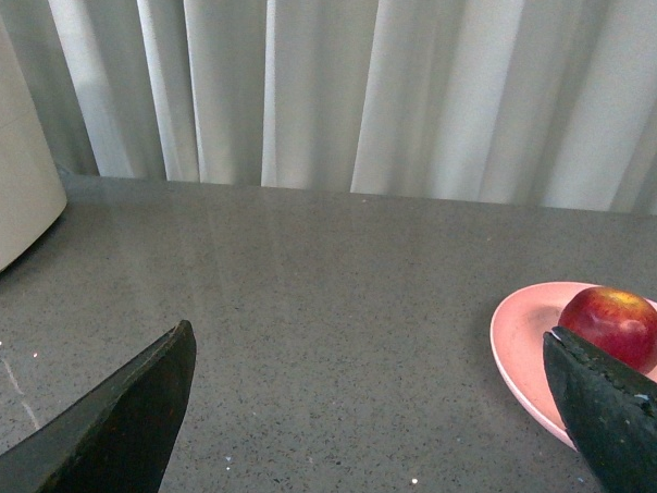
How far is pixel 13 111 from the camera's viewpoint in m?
0.525

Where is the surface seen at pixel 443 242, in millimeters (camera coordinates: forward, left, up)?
(600, -158, 6)

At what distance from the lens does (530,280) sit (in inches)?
20.69

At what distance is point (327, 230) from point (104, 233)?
12.70 inches

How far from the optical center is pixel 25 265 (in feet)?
1.817

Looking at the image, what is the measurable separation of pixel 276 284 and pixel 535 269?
32.3 centimetres

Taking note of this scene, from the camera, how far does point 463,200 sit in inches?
28.23

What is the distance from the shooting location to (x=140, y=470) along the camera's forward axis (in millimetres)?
78

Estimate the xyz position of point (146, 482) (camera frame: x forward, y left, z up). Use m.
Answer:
(0.080, 0.034, -0.044)

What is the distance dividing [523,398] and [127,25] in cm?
72.2

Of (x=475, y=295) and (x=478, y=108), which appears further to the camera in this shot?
(x=478, y=108)

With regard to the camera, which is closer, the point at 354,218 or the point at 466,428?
the point at 466,428

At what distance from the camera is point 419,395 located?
1.244 feet

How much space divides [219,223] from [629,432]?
0.615 meters

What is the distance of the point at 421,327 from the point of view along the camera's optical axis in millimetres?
454

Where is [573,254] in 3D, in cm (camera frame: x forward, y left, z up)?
(57.6, -32.7, -1.0)

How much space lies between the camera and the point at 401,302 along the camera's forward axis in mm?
490

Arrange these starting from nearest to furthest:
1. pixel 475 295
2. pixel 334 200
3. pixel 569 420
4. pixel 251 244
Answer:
pixel 569 420, pixel 475 295, pixel 251 244, pixel 334 200

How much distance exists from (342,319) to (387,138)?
1.086 feet

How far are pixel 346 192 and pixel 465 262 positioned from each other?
0.265 m

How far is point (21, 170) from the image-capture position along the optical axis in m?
0.536

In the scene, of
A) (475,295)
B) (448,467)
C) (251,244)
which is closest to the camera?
(448,467)

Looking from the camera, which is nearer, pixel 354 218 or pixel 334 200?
pixel 354 218
